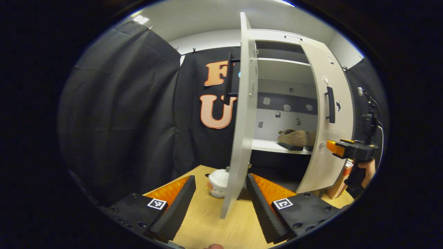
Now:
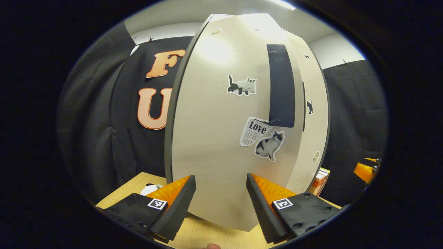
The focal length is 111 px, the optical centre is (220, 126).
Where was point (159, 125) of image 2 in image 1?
[221, 125]
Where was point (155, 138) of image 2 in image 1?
[216, 136]
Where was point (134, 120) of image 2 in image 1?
[196, 121]
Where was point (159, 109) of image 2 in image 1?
[221, 112]
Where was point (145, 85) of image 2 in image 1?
[205, 92]
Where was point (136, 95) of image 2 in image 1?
[198, 101]
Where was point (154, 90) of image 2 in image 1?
[215, 96]
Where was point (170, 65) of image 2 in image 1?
[224, 75]
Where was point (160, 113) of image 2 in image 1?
[222, 115]
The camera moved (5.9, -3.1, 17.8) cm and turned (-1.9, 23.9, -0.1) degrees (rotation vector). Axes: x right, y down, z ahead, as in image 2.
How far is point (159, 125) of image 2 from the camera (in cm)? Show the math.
Same point in image 1: (221, 125)
Lens distortion: too large to triangulate
Estimated depth ~ 76.4 cm
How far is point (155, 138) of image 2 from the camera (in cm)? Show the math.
Same point in image 1: (216, 136)
Lens distortion: too large to triangulate
Estimated depth ~ 76.9 cm
